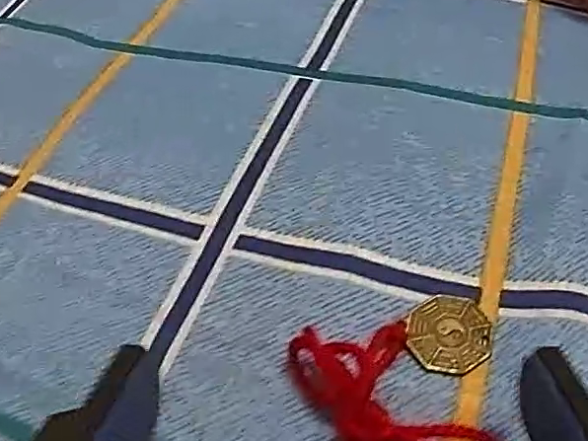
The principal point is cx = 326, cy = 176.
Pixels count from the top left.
**Relative to the camera, what is the 3D location of the brass octagonal pendant? Give three values in centimeters along the axes x right, y down, z forward.**
(2.9, 3.5, 15.1)

